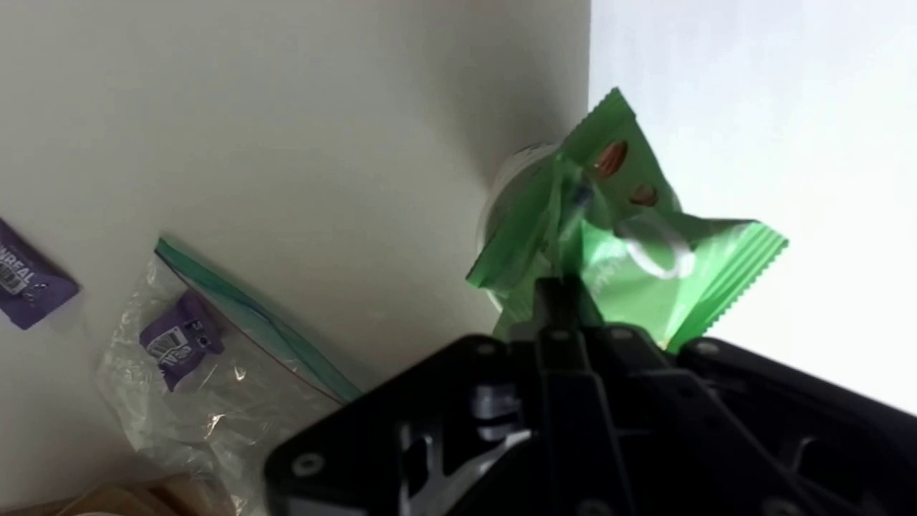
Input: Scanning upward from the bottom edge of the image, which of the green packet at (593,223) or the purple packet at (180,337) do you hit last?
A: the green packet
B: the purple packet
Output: A
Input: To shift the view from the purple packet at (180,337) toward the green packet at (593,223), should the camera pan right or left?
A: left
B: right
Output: B
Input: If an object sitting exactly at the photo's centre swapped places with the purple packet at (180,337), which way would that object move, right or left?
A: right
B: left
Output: B
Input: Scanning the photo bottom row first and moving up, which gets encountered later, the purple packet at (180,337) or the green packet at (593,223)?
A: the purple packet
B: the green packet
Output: B
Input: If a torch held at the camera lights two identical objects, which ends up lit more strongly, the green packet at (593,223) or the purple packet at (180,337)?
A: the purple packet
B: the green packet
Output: B
